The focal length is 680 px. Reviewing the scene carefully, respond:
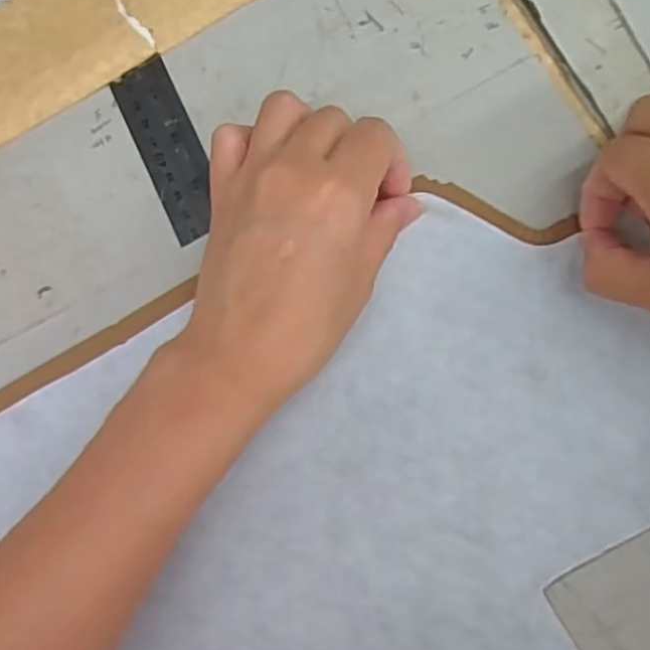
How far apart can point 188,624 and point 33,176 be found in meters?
0.219

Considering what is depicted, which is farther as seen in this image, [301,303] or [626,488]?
[626,488]

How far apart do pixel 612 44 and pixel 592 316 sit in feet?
0.408

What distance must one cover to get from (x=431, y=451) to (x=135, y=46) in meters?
0.234

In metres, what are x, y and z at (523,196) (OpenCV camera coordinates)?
(0.088, -0.058, 0.318)

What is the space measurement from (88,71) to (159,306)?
120 mm

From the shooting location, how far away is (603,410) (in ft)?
0.992

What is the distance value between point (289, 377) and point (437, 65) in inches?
6.80

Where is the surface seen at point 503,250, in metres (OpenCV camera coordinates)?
(0.077, -0.033, 0.311)

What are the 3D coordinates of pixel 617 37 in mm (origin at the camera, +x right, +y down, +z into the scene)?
(130, -130, 322)

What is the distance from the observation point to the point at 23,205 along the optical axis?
0.313 m

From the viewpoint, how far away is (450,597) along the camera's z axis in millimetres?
295

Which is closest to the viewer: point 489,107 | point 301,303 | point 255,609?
point 301,303

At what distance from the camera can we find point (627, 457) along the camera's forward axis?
300 millimetres

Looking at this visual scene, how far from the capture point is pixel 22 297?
1.006ft

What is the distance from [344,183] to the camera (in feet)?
0.792

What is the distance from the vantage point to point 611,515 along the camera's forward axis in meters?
0.298

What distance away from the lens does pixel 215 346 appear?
246 millimetres

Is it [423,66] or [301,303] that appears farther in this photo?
[423,66]

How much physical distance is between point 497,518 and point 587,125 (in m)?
0.178

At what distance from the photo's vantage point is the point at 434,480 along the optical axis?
0.300 m

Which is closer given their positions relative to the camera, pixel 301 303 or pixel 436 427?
pixel 301 303

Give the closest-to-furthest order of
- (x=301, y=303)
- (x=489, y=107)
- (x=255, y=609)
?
(x=301, y=303) < (x=255, y=609) < (x=489, y=107)
